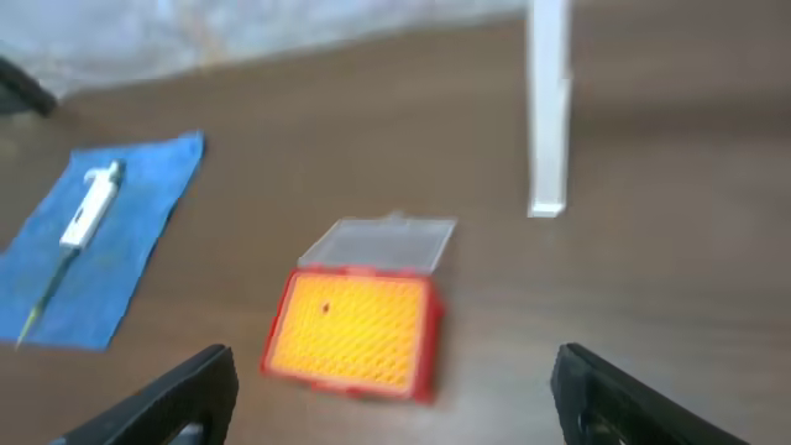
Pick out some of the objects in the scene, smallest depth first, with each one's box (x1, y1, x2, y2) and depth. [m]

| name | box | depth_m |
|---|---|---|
| white post | [527, 0, 571, 218] | 0.248 |
| red pipette tip box | [260, 267, 444, 403] | 0.297 |
| blue cloth | [0, 132, 204, 350] | 0.481 |
| white plastic sheet | [0, 0, 527, 96] | 0.731 |

